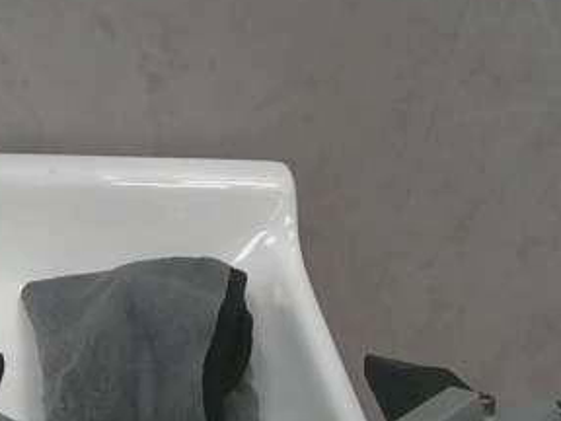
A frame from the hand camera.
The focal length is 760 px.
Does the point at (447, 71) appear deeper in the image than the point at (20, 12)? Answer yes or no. Yes.
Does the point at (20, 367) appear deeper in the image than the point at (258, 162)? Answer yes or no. No.
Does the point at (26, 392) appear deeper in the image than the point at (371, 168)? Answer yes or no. No.
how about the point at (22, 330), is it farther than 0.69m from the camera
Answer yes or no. No.
